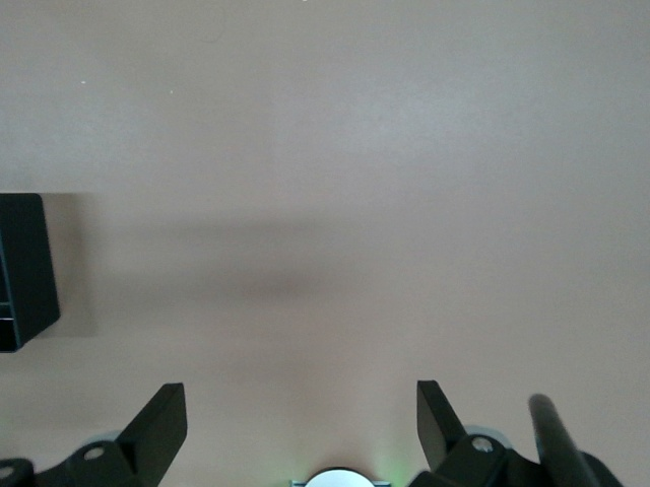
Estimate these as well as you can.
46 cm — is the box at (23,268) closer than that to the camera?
nope

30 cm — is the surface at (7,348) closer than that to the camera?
nope

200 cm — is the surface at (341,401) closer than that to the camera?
yep

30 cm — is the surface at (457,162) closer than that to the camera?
nope

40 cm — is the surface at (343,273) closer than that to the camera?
nope

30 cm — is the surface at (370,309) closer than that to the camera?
nope

